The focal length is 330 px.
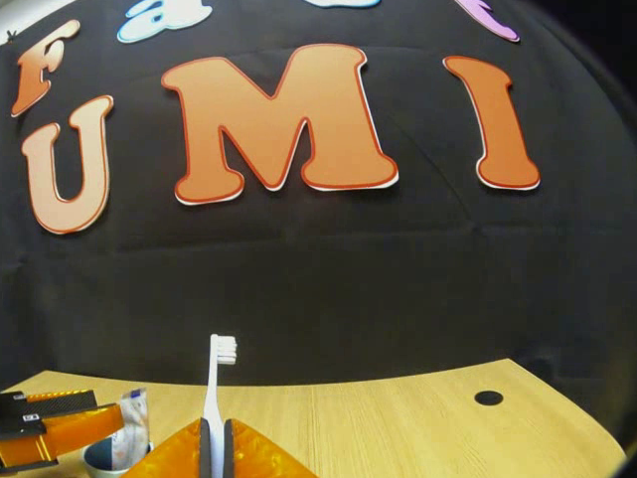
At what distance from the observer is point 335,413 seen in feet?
1.34

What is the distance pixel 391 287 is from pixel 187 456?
0.44 metres

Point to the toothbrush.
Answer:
(216, 395)

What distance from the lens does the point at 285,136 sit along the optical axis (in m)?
0.47

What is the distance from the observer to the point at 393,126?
47.3 centimetres

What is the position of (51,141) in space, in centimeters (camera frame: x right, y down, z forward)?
(-53.6, -27.5, 47.3)

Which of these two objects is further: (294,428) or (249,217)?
(249,217)

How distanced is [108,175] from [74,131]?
6.53 inches

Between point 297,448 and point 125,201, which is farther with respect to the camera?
point 125,201

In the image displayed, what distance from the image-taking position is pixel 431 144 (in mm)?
475

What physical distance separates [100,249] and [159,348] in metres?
0.25

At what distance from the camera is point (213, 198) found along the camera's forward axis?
48.6 cm

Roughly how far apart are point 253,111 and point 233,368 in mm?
502

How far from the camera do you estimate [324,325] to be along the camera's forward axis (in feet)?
1.64

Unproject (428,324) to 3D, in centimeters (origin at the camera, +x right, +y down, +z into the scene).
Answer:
(19.7, 15.1, 50.4)

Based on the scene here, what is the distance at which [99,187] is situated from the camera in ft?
1.58

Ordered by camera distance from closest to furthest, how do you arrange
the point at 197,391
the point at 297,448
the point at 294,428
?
the point at 297,448
the point at 294,428
the point at 197,391

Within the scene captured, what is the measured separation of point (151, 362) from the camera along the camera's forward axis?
503mm
